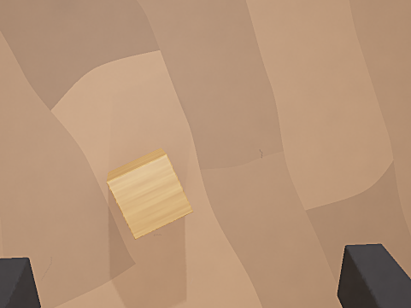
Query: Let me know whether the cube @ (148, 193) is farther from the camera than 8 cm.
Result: Yes
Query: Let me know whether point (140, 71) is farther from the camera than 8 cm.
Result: Yes
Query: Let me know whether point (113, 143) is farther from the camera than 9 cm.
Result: Yes
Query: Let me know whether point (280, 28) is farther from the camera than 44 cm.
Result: No
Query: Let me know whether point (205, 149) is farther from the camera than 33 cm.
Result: No
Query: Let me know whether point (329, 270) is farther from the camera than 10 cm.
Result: Yes
